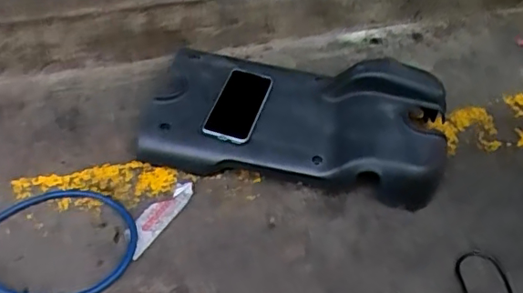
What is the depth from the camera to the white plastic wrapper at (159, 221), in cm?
81.5
